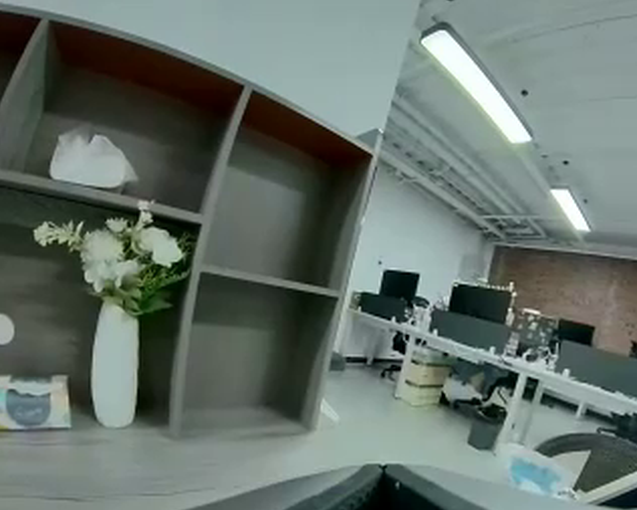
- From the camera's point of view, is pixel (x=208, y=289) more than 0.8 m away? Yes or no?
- No
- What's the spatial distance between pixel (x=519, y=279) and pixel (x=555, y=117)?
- 3.629 m
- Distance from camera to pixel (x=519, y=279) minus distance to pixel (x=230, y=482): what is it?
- 4.618 m
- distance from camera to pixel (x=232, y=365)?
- 0.577 m
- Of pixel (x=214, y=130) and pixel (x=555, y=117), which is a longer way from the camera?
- Pixel (x=555, y=117)
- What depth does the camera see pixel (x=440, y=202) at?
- 4.712 m
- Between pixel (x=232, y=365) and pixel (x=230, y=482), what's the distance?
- 0.259 m
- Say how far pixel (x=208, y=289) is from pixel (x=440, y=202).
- 4.762 m
